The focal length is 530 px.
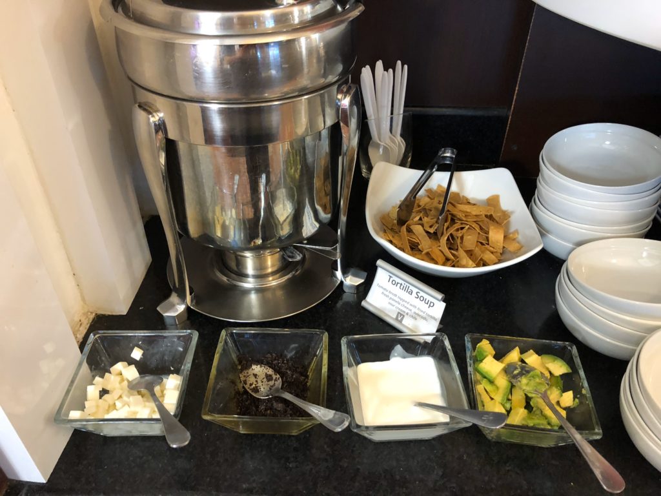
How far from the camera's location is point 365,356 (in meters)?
0.62

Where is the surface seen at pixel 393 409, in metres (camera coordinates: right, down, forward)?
(0.07, 0.17, 0.56)

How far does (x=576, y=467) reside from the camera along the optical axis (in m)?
0.54

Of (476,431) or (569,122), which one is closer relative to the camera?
(476,431)

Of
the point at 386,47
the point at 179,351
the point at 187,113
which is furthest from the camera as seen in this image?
the point at 386,47

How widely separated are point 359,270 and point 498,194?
251 millimetres

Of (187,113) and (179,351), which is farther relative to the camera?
(179,351)

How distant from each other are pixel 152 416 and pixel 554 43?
2.58ft

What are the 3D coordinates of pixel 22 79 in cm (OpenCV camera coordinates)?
(-29, -16, 51)

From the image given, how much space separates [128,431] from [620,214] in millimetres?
671

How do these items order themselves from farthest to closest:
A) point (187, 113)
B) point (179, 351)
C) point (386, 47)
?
point (386, 47), point (179, 351), point (187, 113)

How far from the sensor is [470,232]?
73 cm

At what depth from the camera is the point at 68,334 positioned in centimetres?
56

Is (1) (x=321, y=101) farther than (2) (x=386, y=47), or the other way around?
(2) (x=386, y=47)

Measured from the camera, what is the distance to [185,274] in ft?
2.20

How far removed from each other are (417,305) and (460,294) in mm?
113

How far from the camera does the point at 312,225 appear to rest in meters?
0.65

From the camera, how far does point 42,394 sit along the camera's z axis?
0.52 metres

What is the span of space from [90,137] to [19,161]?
0.25 ft

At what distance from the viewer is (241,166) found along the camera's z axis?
0.55 meters

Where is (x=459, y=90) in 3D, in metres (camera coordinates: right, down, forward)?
(0.22, -0.27, 0.92)

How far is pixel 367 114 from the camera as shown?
2.85 feet

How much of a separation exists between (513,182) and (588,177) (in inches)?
4.5
